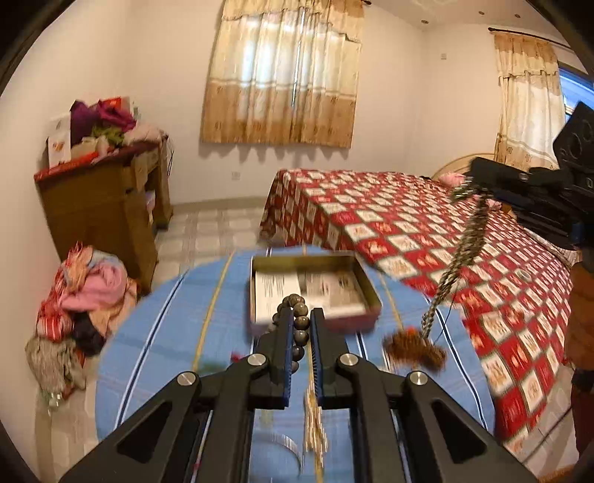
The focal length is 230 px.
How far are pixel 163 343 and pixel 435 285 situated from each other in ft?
1.817

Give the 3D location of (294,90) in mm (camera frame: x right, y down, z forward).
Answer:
(-46, -1537, 1716)

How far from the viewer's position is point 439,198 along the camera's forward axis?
4.219ft

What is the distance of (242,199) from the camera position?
222.0cm

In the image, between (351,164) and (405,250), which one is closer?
(405,250)

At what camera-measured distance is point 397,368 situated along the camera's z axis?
0.936 ft

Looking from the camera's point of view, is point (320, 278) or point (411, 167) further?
point (411, 167)

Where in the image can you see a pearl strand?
[313, 435]

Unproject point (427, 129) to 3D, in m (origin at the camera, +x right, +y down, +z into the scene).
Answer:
(1.540, -1.534, 2.129)

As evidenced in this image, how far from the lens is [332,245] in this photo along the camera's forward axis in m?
0.794

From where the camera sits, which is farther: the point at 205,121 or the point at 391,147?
the point at 391,147

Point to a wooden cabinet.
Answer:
(100, 208)

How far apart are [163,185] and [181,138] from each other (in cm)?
48.6

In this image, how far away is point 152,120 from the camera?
1449mm

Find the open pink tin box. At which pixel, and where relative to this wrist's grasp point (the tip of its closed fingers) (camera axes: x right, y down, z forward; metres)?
(316, 289), offset (0.031, 0.026, 0.285)

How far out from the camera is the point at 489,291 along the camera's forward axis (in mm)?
446

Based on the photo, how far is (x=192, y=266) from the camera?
1.393 m

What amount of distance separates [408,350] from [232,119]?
2096 millimetres

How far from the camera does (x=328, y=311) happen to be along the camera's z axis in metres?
0.372

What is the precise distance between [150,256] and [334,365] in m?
1.440

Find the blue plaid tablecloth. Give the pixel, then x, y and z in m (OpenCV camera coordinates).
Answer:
(178, 319), at (-0.192, 0.100, 0.315)
